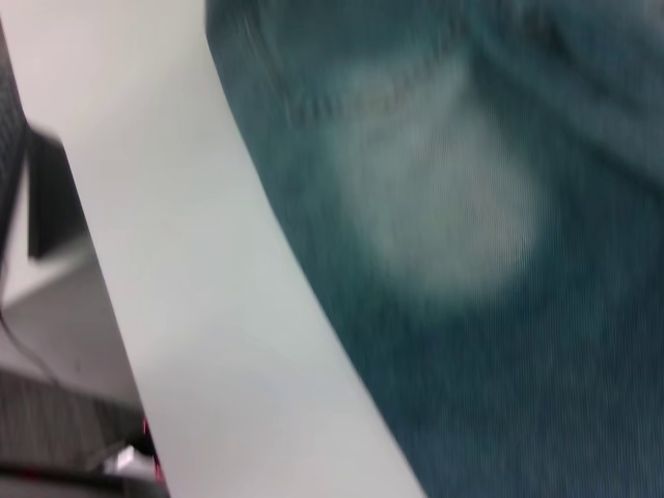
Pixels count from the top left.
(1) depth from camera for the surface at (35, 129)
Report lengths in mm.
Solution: 486
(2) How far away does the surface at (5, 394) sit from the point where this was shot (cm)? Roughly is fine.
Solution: 138
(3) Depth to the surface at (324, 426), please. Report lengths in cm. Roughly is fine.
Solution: 29
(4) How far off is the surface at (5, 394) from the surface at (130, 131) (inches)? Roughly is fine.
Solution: 46
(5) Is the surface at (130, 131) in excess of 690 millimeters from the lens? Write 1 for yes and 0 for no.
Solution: 0
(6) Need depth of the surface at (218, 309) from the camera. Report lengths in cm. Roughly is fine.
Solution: 34
